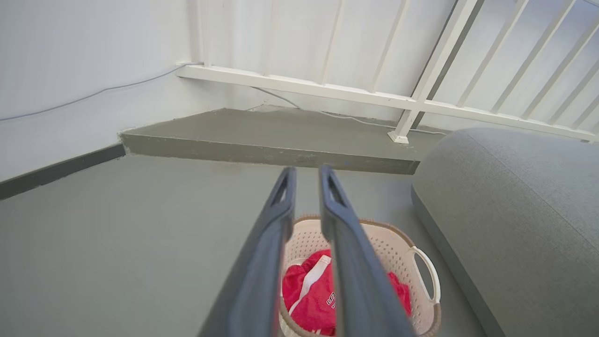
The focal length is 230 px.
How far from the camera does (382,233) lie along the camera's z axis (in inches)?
20.26

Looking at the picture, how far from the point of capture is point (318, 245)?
20.54 inches

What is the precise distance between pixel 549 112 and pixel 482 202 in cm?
97.0

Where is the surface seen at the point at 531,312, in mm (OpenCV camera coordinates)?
(395, 255, 356)

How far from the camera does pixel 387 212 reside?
2.376ft

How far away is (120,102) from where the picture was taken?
62.2cm

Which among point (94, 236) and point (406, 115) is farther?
point (406, 115)

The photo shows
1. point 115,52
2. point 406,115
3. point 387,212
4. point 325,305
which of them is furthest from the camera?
point 406,115

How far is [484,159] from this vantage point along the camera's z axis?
0.498 metres

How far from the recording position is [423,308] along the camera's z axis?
0.401 m

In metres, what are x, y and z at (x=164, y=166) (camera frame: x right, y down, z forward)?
(-0.413, 0.017, 0.703)

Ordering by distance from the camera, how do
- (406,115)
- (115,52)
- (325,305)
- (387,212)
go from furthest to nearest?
(406,115) > (387,212) > (115,52) > (325,305)

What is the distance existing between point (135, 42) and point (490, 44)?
1.227m

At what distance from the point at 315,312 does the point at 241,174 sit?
460 mm

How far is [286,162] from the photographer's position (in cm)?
80.2

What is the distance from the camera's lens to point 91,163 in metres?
0.645

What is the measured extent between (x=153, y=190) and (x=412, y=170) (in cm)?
88.7

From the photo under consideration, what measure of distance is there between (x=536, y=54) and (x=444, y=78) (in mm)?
319

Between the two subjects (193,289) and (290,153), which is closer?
(193,289)

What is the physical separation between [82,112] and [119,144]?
0.140 metres

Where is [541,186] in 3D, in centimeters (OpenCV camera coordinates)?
(45.8, 4.7, 40.8)

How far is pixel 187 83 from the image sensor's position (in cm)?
74.7

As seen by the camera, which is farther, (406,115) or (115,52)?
(406,115)
